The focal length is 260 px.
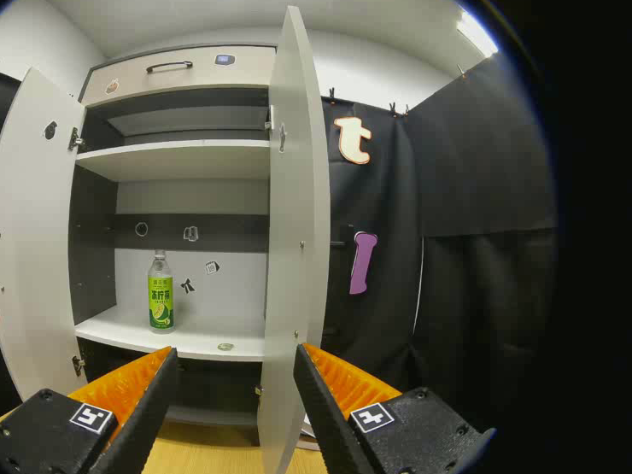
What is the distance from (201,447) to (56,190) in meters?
0.760

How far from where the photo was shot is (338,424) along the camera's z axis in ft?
0.230

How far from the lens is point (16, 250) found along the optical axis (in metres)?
0.184

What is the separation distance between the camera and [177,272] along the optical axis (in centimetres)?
64.1

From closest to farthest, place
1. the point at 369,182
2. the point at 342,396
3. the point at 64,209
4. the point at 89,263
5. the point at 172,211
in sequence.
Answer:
the point at 342,396, the point at 64,209, the point at 89,263, the point at 172,211, the point at 369,182

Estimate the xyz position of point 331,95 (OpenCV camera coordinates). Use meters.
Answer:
(0.156, -0.803, 1.099)

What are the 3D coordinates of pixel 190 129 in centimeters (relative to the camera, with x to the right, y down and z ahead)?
(-32.9, -36.7, 62.0)

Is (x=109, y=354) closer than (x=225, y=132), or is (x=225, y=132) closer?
(x=109, y=354)

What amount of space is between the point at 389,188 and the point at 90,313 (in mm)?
1260

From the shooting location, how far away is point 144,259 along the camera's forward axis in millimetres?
610

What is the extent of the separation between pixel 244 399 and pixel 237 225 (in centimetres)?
54.8

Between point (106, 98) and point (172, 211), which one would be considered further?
point (172, 211)

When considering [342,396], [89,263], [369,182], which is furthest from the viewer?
[369,182]

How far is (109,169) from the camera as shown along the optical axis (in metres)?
0.441

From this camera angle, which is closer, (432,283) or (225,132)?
(225,132)

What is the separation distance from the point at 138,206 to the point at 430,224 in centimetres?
122.3

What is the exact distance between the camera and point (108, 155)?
35.7 centimetres

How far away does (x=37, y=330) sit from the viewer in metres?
0.208

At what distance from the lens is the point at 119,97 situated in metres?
0.351

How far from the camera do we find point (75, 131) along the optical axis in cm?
31.7

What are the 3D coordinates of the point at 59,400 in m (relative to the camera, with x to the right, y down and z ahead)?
(-0.085, 0.068, 0.035)

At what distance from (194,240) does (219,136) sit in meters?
0.359

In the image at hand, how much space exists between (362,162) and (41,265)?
3.952ft
